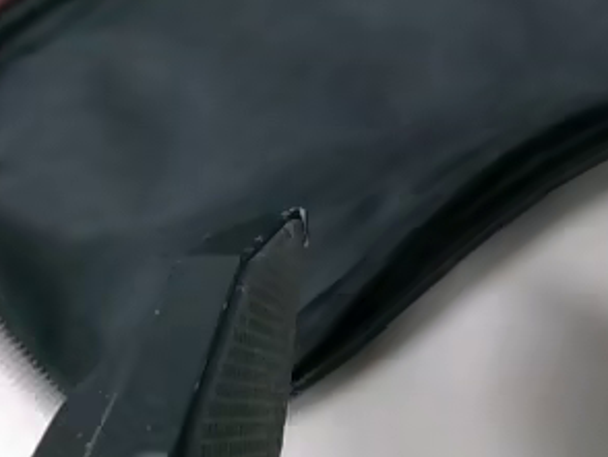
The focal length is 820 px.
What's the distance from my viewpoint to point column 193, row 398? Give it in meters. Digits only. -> 0.067
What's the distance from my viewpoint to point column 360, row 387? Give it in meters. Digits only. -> 0.144
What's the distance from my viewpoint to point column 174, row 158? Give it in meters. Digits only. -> 0.183
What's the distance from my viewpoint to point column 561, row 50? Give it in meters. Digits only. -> 0.149
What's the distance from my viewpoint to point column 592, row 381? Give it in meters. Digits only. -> 0.124
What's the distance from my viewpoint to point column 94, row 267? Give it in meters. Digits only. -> 0.179
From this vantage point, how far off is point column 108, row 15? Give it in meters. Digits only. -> 0.215
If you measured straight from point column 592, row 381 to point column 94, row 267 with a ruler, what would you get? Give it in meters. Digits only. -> 0.105
